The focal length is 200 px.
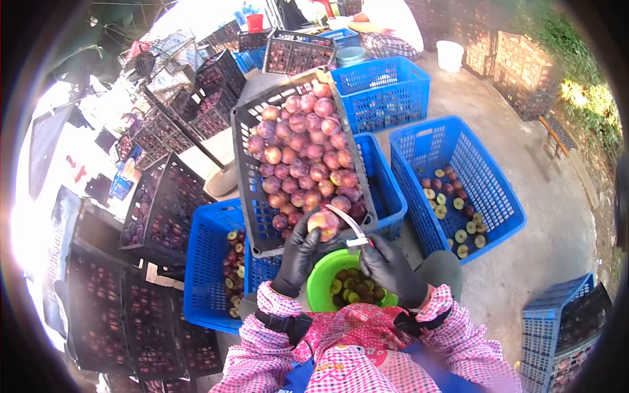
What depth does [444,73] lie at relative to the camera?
1.210 metres

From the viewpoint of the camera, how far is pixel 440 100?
3.669 ft

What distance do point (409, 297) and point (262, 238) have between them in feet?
1.428

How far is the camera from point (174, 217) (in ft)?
2.384

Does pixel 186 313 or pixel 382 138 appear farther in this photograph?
pixel 382 138

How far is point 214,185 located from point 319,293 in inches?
44.04

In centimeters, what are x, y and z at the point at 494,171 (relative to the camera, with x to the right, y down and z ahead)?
(62.8, -11.1, 53.3)

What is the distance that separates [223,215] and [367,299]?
0.804 m

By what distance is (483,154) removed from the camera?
576 millimetres

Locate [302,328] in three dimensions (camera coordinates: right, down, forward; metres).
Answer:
(-0.042, 0.253, 0.343)

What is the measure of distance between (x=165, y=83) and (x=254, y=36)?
49.47 inches

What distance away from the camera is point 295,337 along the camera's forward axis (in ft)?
1.095

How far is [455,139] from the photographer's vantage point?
73.5cm

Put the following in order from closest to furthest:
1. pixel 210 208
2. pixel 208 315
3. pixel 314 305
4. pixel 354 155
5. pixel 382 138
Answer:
pixel 354 155 → pixel 314 305 → pixel 208 315 → pixel 210 208 → pixel 382 138

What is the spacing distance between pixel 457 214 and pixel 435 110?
742mm

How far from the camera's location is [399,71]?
1.066 metres

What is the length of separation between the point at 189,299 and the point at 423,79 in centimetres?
158.8

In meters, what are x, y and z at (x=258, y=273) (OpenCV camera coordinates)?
(-0.249, 0.273, 0.706)

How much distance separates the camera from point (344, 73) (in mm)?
1123

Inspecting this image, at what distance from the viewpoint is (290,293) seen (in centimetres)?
35.5

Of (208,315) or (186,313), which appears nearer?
(186,313)

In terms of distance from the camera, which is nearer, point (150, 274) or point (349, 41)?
point (150, 274)

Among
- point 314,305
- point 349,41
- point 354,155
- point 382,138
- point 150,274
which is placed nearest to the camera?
point 354,155
